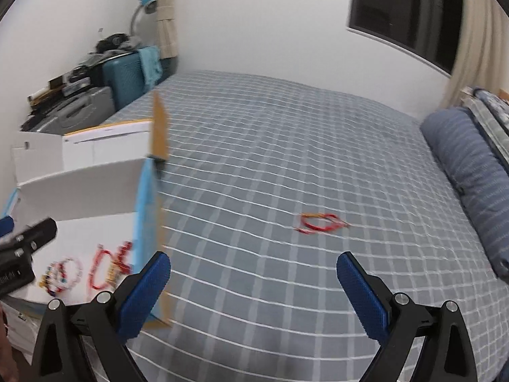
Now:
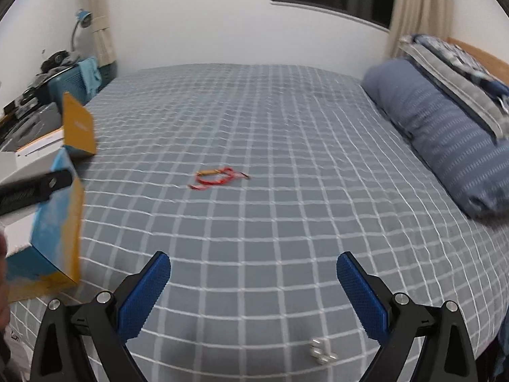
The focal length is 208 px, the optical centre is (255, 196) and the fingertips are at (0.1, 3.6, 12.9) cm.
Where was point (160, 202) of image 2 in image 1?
[268, 242]
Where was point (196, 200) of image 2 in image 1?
[306, 246]
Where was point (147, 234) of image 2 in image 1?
[259, 278]
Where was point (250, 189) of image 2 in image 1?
[350, 239]
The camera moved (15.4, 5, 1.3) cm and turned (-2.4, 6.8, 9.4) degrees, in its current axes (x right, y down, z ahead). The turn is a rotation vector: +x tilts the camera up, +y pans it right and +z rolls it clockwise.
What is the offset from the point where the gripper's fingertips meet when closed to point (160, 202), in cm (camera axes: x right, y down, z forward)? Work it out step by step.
In image 1: (268, 242)
Lens distortion: too large to triangulate
Depth by eye ≈ 33.0 cm
Right of the camera ≈ -16.3 cm
Down from the camera ≈ 1.0 cm
Offset = (right, down, depth) − fingertips = (-16.3, 1.0, 33.0) − (0.1, 3.6, 12.9) = (-16.4, -2.6, 20.1) cm
Would the fingertips close on that exact spot? no
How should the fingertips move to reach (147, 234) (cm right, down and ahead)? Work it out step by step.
In image 1: (259, 278)
Lens distortion: too large to triangulate
Depth by eye ≈ 28.1 cm
Right of the camera ≈ -16.3 cm
Down from the camera ≈ 5.7 cm
Offset = (right, down, depth) − fingertips = (-16.3, 5.7, 28.1) − (0.1, 3.6, 12.9) = (-16.4, 2.1, 15.2) cm
Would the fingertips close on that exact spot? no
